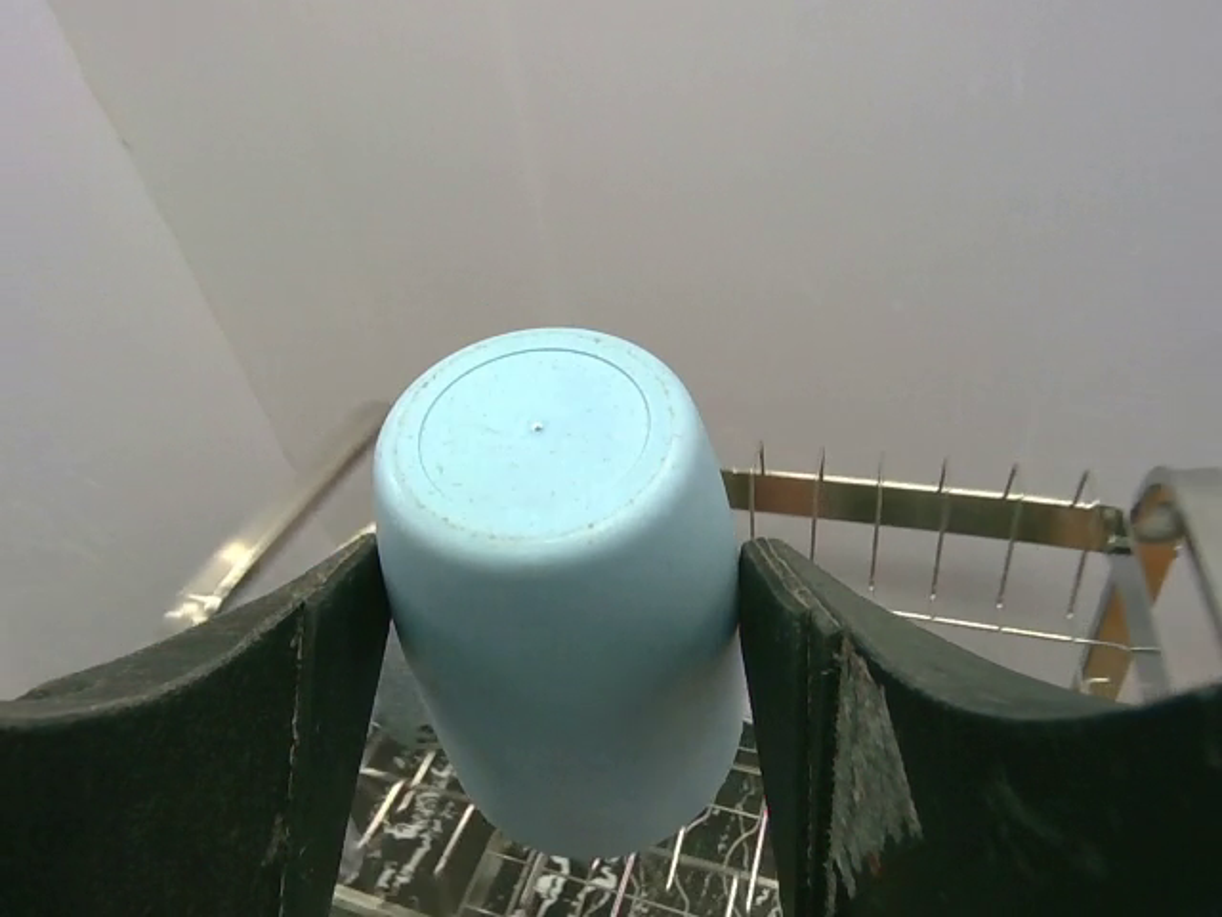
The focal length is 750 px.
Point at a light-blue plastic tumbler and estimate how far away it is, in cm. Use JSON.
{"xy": [554, 575], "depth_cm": 10.4}
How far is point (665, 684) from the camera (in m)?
0.12
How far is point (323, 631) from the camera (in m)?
0.10
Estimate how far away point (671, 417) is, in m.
0.12
